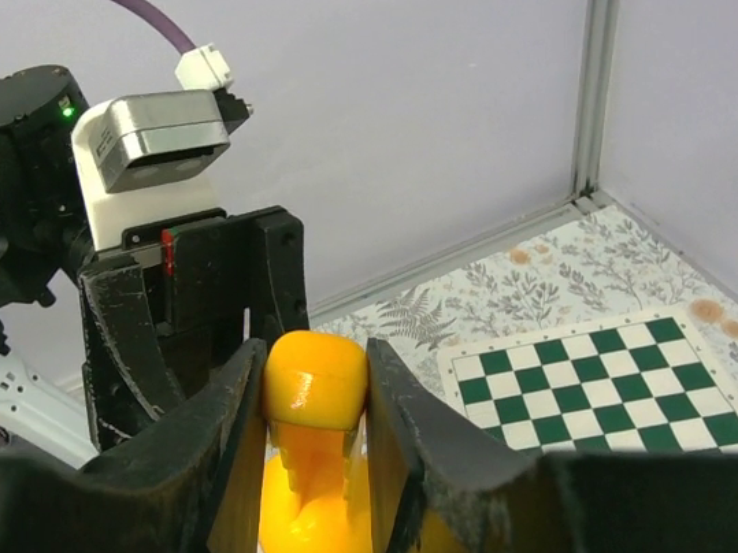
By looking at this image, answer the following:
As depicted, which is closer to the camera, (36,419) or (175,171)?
(175,171)

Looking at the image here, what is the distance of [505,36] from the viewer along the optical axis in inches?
32.15

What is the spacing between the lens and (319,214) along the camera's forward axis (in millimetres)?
889

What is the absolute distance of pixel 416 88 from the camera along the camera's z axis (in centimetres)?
81.5

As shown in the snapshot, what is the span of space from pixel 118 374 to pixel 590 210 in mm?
910

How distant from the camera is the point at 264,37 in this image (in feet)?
2.264

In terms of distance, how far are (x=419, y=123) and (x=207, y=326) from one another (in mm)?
649

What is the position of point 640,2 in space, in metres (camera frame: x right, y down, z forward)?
(0.346, -0.353, 0.785)

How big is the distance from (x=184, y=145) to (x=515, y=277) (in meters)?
0.761

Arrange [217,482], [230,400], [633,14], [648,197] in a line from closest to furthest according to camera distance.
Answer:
1. [217,482]
2. [230,400]
3. [633,14]
4. [648,197]

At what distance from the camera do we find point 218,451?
0.077m

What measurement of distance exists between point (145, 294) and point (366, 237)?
0.741m

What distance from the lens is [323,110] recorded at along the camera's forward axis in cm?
78.0

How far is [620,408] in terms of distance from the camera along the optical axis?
0.741 m

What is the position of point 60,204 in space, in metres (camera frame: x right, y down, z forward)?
(-0.149, -0.035, 0.273)

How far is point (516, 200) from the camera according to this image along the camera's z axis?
1029mm

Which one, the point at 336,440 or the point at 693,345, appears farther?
the point at 693,345

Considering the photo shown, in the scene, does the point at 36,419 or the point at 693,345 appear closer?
the point at 36,419

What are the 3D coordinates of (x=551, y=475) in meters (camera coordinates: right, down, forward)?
(0.010, 0.012, 0.035)

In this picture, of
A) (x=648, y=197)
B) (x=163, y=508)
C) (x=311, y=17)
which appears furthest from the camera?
(x=648, y=197)

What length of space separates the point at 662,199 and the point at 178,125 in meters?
0.855

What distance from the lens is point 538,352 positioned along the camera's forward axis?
0.814 metres

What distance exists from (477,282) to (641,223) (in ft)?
0.902
